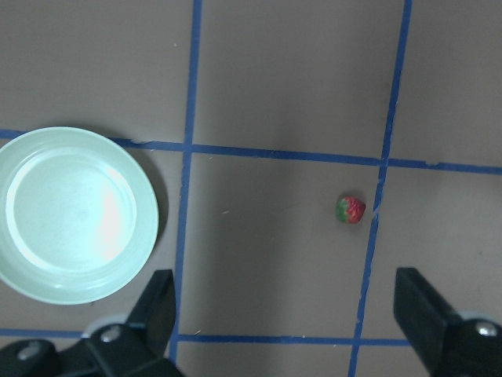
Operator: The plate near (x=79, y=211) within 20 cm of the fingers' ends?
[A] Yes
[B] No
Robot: [B]
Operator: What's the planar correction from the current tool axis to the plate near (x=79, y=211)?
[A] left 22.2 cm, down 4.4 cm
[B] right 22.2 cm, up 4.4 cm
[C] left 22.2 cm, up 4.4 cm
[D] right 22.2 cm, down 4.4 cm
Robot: [A]
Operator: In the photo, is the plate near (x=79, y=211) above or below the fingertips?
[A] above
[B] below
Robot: [A]
